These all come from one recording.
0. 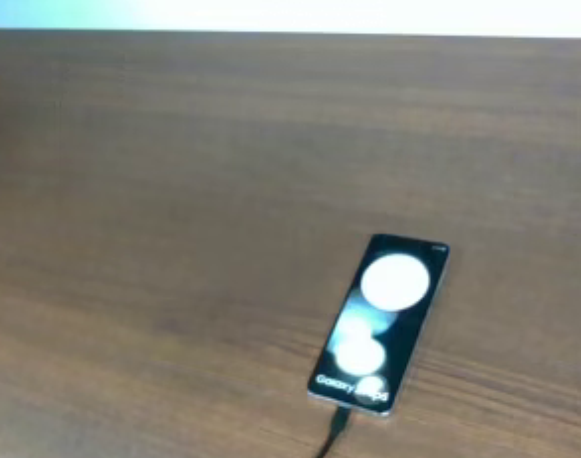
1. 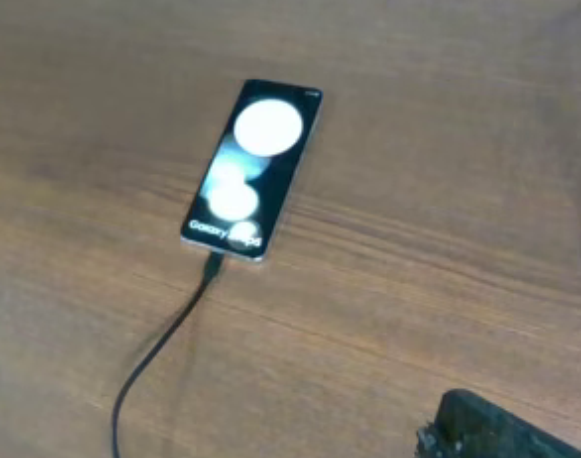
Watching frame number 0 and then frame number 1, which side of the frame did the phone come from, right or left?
right
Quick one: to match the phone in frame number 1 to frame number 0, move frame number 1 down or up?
down
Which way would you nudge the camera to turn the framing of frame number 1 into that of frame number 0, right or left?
left
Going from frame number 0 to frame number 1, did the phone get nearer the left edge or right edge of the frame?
left edge
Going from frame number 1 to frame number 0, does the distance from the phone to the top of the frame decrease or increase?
increase
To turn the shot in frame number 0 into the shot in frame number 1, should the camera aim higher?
no
